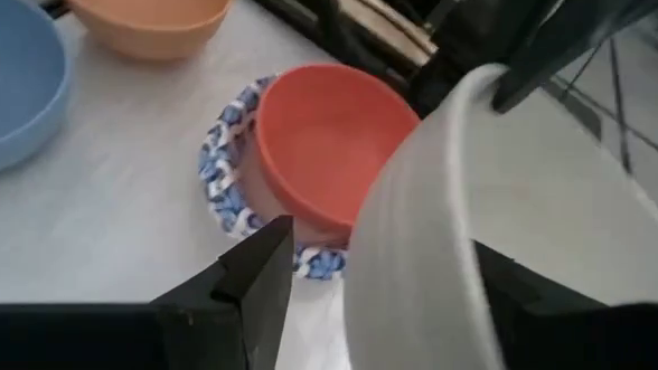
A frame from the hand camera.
Please find the distance between the blue-patterned bowl at 318,264 and the gripper's fingertips. Use cm.
Approximately 16.2 cm
Which way, and how far, should the hand shift sideways to be centered on the blue bowl at 12,64 in cm?
Left: 25.4 cm
How far in front of the tool tip does the blue bowl at 12,64 sit along the gripper's pointing direction, ignoring sideways offset in cm?
Approximately 20.0 cm
the orange bowl at 151,10 less than 70 cm from the end effector fingertips
Yes or no?
Yes
Estimate the vertical offset, in the gripper's frame, from the end-effector axis to the blue bowl at 12,64. Use cm.
Up: 3.6 cm
